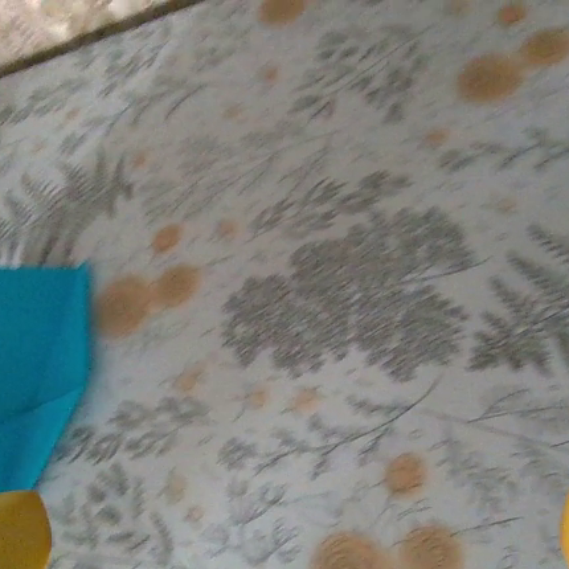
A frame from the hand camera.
**Find the depth of the cyan-blue paper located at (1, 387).**
0.332 m

**In this picture, the cyan-blue paper is left of the gripper or right?**
left

